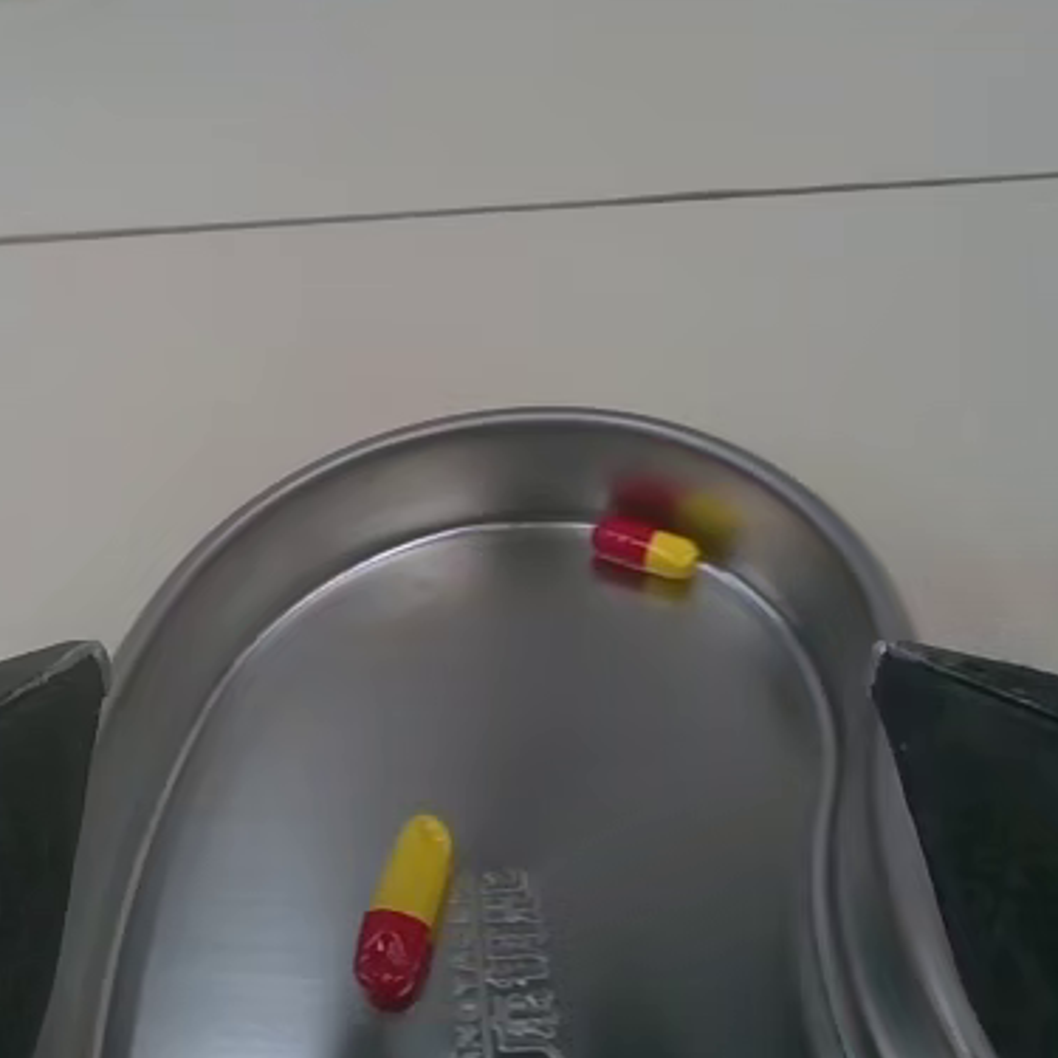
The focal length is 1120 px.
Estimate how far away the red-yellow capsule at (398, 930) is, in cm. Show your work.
Real span ≈ 2.7 cm
Opposite edges: (379, 1008), (427, 816)
Apparent span = √((427 − 379)² + (1008 − 816)²) = 198 px
Depth = focal length × real span ÷ apparent span = 1120 × 2.7 ÷ 198 = 15.3 cm
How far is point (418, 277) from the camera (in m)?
0.258
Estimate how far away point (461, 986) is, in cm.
14.5
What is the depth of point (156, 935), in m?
0.153
